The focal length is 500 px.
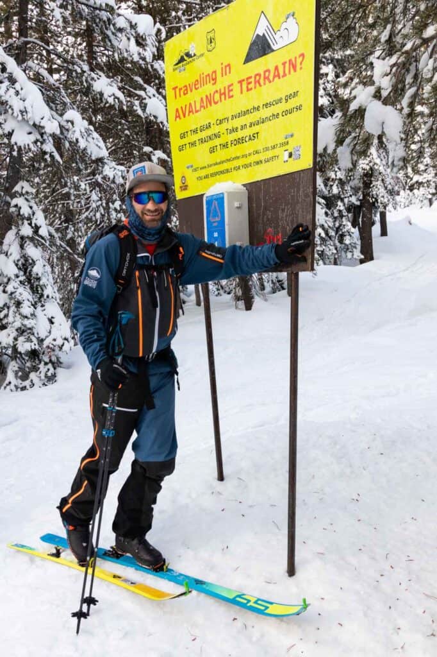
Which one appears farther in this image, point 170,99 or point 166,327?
point 170,99

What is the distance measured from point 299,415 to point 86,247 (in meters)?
4.04

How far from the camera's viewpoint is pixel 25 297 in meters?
8.66

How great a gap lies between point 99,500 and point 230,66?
3.22m

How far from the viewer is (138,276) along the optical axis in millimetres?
3158

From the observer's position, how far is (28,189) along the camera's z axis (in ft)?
28.5

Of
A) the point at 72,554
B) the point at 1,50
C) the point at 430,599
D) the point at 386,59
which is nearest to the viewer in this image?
the point at 430,599

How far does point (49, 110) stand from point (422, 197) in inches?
1496

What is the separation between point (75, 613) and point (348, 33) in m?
5.43

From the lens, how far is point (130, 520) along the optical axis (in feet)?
11.4

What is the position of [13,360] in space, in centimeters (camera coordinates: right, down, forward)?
(-371, 57, 898)

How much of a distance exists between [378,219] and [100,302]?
145ft

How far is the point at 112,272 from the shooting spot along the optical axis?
3.11 m

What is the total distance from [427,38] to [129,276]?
10.3 ft

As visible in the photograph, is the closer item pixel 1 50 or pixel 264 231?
pixel 264 231

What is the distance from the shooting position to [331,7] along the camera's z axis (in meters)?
4.80

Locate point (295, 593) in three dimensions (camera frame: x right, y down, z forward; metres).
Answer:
(0.48, 1.66, 3.12)

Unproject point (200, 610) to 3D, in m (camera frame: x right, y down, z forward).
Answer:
(-0.11, 1.72, 3.03)

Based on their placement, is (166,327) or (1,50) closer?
(166,327)

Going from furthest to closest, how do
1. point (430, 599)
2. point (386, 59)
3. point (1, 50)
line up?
point (1, 50) > point (386, 59) > point (430, 599)

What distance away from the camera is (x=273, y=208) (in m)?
3.50

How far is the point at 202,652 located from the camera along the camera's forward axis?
8.96 ft

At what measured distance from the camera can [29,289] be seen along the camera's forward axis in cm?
886
